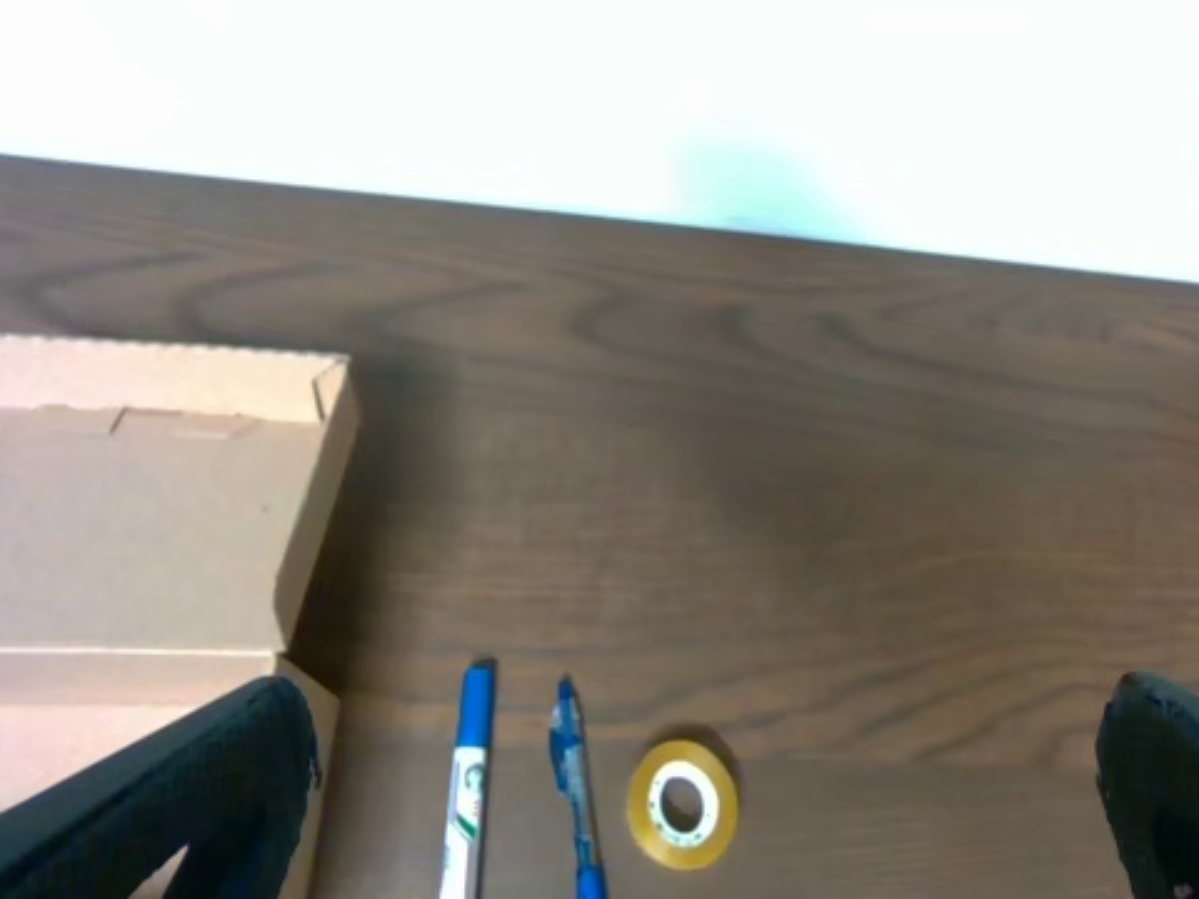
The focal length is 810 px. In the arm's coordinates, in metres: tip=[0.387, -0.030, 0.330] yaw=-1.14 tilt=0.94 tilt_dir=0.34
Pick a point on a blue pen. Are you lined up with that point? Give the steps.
Blue pen: at (475, 710)
Going straight down, the gripper lands at: (612, 858)
Error right in the picture ≈ -0.072 m
Error up in the picture ≈ 0.064 m
Picture right, in the arm's axes = (cos(yaw), sin(yaw)) = (cos(-1.14), sin(-1.14)) = (0.418, -0.909)
Picture up, in the arm's axes = (-sin(yaw), cos(yaw)) = (0.909, 0.418)
Move = error right * picture right + error up * picture up = -0.072 * (0.418, -0.909) + 0.064 * (0.909, 0.418) = (0.028, 0.092) m
Target = tip + move = (0.387, -0.030) + (0.028, 0.092) = (0.415, 0.062) m
Length of the move = sqrt(0.028^2 + 0.092^2) = 0.096 m
Lined up (within 0.02 m)? 0.096 >= 0.02, so no
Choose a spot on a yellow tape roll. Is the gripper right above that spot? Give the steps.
Yellow tape roll: at (683, 760)
Going straight down, the gripper lands at: (612, 858)
Error right in the picture ≈ 0.031 m
Error up in the picture ≈ 0.043 m
Picture right, in the arm's axes = (cos(yaw), sin(yaw)) = (cos(-1.14), sin(-1.14)) = (0.418, -0.909)
Picture up, in the arm's axes = (-sin(yaw), cos(yaw)) = (0.909, 0.418)
Move = error right * picture right + error up * picture up = 0.031 * (0.418, -0.909) + 0.043 * (0.909, 0.418) = (0.052, -0.010) m
Target = tip + move = (0.387, -0.030) + (0.052, -0.010) = (0.439, -0.040) m
Length of the move = sqrt(0.052^2 + (-0.010)^2) = 0.053 m
Lined up (within 0.02 m)? 0.053 >= 0.02, so no
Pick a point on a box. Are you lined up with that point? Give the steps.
Box: at (126, 465)
Going straight down, the gripper lands at: (612, 858)
Error right in the picture ≈ -0.237 m
Error up in the picture ≈ 0.155 m
Picture right, in the arm's axes = (cos(yaw), sin(yaw)) = (cos(-1.14), sin(-1.14)) = (0.418, -0.909)
Picture up, in the arm's axes = (-sin(yaw), cos(yaw)) = (0.909, 0.418)
Move = error right * picture right + error up * picture up = -0.237 * (0.418, -0.909) + 0.155 * (0.909, 0.418) = (0.042, 0.280) m
Target = tip + move = (0.387, -0.030) + (0.042, 0.280) = (0.429, 0.250) m
Length of the move = sqrt(0.042^2 + 0.280^2) = 0.283 m
Lined up (within 0.02 m)? 0.283 >= 0.02, so no
